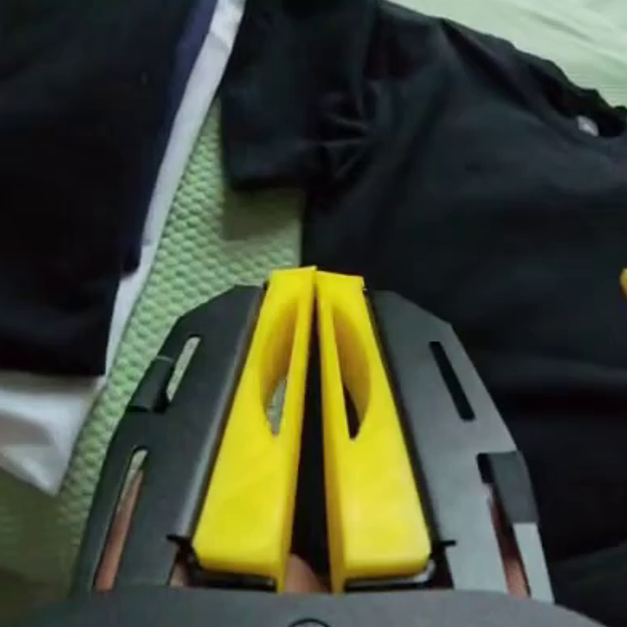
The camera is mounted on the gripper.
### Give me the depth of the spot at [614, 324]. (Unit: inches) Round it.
12 in

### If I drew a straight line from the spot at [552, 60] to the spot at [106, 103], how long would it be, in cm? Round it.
52 cm

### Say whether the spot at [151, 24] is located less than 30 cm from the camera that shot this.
yes

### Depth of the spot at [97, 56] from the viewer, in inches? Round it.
8 in

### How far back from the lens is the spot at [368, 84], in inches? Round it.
12 in

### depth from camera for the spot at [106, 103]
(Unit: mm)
202 mm

